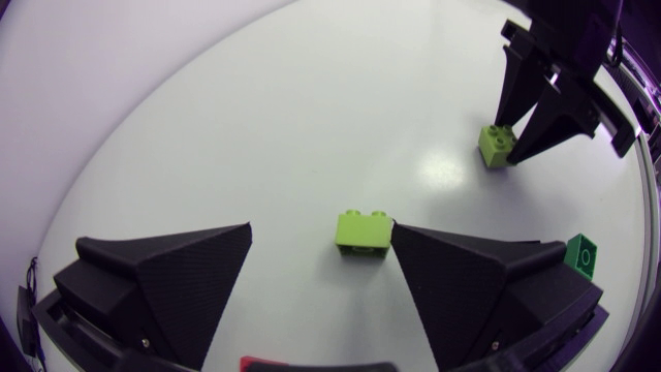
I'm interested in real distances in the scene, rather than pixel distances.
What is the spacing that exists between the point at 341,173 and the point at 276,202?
5.8 centimetres

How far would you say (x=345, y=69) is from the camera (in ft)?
0.89

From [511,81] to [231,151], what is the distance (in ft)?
0.88

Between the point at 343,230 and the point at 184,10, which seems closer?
the point at 343,230

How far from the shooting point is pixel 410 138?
19.6 cm

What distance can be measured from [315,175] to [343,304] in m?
0.10

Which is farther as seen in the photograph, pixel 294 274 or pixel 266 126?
pixel 266 126

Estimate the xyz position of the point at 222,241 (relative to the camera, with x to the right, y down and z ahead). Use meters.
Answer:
(-0.037, 0.028, 0.080)

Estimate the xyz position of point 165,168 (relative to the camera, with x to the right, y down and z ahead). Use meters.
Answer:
(-0.183, 0.001, 0.237)

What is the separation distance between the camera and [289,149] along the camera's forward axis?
0.702 ft

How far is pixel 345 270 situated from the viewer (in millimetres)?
146

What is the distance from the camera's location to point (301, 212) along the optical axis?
17.7cm

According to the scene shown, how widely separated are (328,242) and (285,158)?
8.7 centimetres

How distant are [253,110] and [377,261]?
0.680 feet

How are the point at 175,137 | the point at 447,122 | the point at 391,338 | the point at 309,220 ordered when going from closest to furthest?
the point at 391,338 < the point at 309,220 < the point at 447,122 < the point at 175,137

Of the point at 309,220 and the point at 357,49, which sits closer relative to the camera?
the point at 309,220

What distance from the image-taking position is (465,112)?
202 mm

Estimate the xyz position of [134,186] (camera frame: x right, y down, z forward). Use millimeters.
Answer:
(-239, 24, 234)

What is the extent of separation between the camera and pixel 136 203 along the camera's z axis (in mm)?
217

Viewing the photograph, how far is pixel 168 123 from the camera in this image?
0.955 ft

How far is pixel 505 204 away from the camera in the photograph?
0.469 feet

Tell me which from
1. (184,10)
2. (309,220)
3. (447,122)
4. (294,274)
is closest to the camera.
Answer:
(294,274)

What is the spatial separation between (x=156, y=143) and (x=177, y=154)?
0.217 ft
